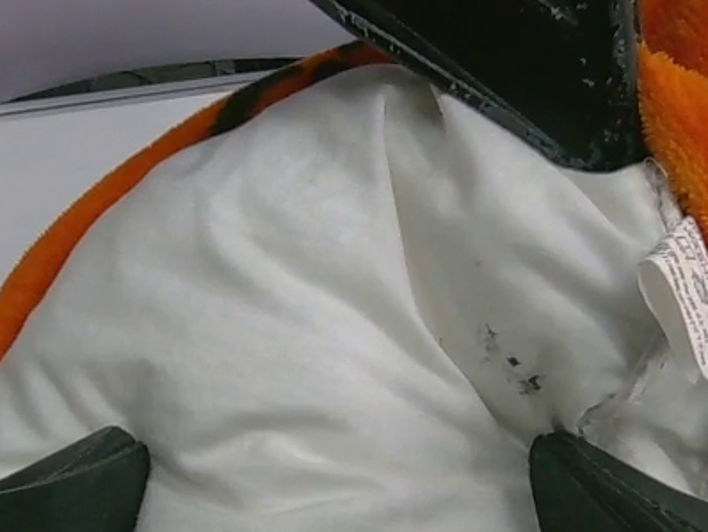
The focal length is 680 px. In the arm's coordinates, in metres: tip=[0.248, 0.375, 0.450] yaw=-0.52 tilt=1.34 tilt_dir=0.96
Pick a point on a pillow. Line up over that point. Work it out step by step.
Pillow: pixel (319, 518)
Where the gripper would land: (330, 442)
Gap right in the picture ≈ -0.009 m
Gap up in the picture ≈ -0.021 m
Picture right, in the arm's axes = (cos(yaw), sin(yaw)) = (cos(-0.52), sin(-0.52)) = (0.868, -0.497)
Picture up, in the arm's axes = (-sin(yaw), cos(yaw)) = (0.497, 0.868)
Move = gap right × picture right + gap up × picture up = -0.009 × (0.868, -0.497) + (-0.021) × (0.497, 0.868) = (-0.018, -0.014) m
New position = tip + move = (0.248, 0.375) + (-0.018, -0.014) = (0.230, 0.361) m
Length of the move = √((-0.018)² + (-0.014)²) = 0.023 m
Lined up before the move (within 0.02 m)? 0.023 ≥ 0.02, so no
